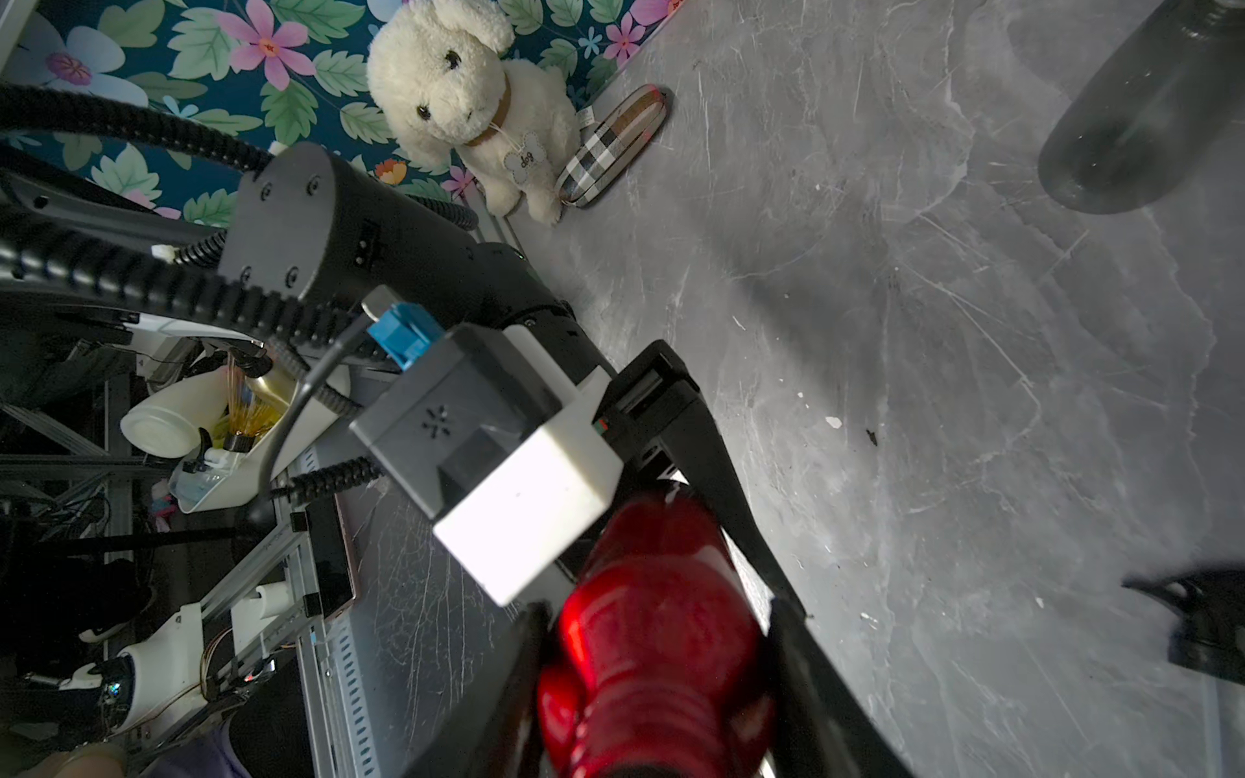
Question: Which of the small red bottle at (654, 701) or the collar at (503, 106) would a ball rolled straight from the camera at constant speed hit first, if aimed at each in turn?
Answer: the small red bottle

Question: If both were identical tools, which would look larger to this wrist camera, the collar at (503, 106) or the small red bottle at (654, 701)?
Answer: the small red bottle

